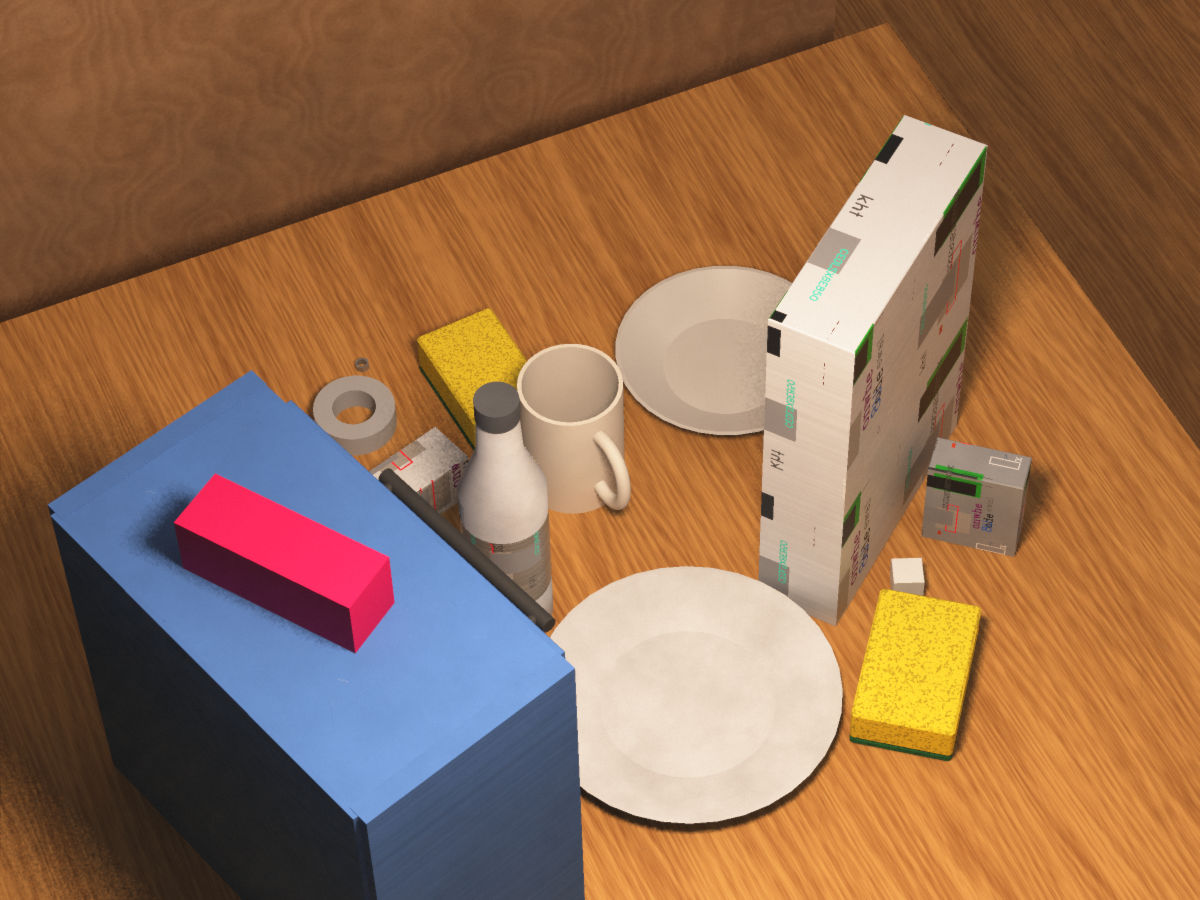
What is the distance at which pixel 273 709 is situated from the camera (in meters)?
1.857

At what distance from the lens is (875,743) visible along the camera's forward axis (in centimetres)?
216.1

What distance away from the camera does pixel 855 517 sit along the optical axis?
2158 mm

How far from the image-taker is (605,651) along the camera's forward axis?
2.209 metres

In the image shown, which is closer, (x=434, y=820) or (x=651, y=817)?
(x=434, y=820)

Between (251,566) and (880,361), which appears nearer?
(251,566)

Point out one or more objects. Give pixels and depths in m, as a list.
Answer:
- box (867, 366): 2.034 m
- bottle (506, 495): 2.104 m

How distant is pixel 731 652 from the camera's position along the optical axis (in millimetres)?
2211

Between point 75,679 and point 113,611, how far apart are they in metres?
0.269

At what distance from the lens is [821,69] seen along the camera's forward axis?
8.412ft

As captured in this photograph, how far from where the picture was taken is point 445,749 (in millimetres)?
1838

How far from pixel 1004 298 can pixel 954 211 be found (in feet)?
1.095

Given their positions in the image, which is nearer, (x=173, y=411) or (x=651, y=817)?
(x=651, y=817)

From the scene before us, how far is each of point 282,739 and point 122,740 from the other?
0.300 metres

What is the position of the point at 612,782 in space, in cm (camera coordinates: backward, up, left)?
(-213.6, -22.2, -0.8)

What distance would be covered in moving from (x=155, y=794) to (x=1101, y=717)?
0.640 m

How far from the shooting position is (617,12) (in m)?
2.616

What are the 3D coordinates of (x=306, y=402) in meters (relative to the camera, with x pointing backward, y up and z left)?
(-2.360, 0.035, 0.216)
